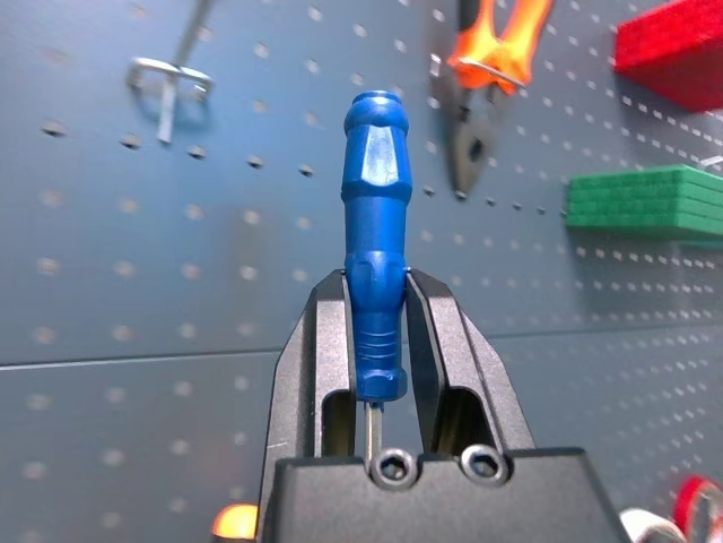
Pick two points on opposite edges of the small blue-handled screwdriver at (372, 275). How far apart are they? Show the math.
Actual size ≈ 1.6 cm
Endpoints: (346, 275), (404, 275)
Size in pixels = 404 - 346 = 58 px
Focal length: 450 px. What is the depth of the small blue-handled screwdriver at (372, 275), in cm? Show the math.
Depth = focal length × actual size / size in pixels = 450 × 1.6 / 58 = 12.4 cm
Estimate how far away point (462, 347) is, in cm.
9.4
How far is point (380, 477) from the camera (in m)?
0.062
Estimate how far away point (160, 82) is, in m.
0.181
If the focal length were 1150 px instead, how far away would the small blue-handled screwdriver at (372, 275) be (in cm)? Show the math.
Depth = focal length × actual size / size in pixels = 1150 × 1.6 / 58 = 31.7 cm
